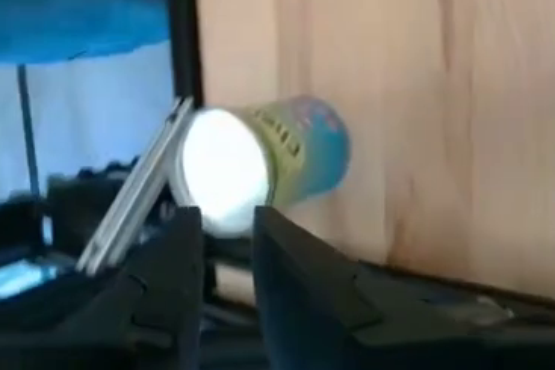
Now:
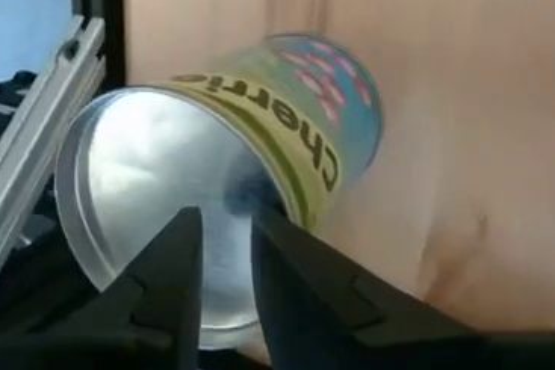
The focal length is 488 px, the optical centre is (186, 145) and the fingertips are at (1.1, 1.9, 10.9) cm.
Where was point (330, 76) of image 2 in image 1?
[306, 113]
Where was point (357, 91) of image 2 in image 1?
[321, 116]
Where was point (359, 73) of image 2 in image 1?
[329, 112]
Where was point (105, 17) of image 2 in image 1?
[193, 95]
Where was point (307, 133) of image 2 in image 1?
[286, 137]
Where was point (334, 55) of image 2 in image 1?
[314, 103]
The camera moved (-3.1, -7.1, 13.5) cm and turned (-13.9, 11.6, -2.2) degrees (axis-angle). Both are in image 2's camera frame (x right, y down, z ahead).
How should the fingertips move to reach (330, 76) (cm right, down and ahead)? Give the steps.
In image 1: (306, 113)
Lens distortion: small
Corrected for the turn = (306, 113) rotated by (13.9, -11.6, 2.2) degrees = (211, -5)
Parallax in x = 211 - 330 = -119 px
Pixels from centre = 211 - 186 = 25 px
Depth = (focal length * move right - pixels from centre * move ahead) / parallax = (488 * (-3.1) - 25 * 13.5) / (-119) = (-1512.8 - 337.5) / (-119) = -1850.3 / (-119) = 15.5 cm
Right of the camera = (x - centre x) * depth / focal length = (330 - 186) * 15.5 / 488 = 4.6 cm
Down from the camera = (y - centre y) * depth / focal length = (76 - 145) * 15.5 / 488 = -2.2 cm
Offset = (right, down, depth) - fingertips = (4.6, -2.2, 15.5) - (1.1, 1.9, 10.9) = (3.5, -4.1, 4.6) cm
Between the fingers? no
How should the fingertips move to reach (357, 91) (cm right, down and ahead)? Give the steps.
In image 1: (321, 116)
Lens distortion: small
Corrected for the turn = (321, 116) rotated by (13.9, -11.6, 2.2) degrees = (225, -1)
Parallax in x = 225 - 357 = -132 px
Pixels from centre = 225 - 186 = 39 px
Depth = (focal length * move right - pixels from centre * move ahead) / parallax = (488 * (-3.1) - 39 * 13.5) / (-132) = (-1512.8 - 526.5) / (-132) = -2039.3 / (-132) = 15.4 cm
Right of the camera = (x - centre x) * depth / focal length = (357 - 186) * 15.4 / 488 = 5.4 cm
Down from the camera = (y - centre y) * depth / focal length = (91 - 145) * 15.4 / 488 = -1.7 cm
Offset = (right, down, depth) - fingertips = (5.4, -1.7, 15.4) - (1.1, 1.9, 10.9) = (4.3, -3.6, 4.5) cm
Between the fingers? no
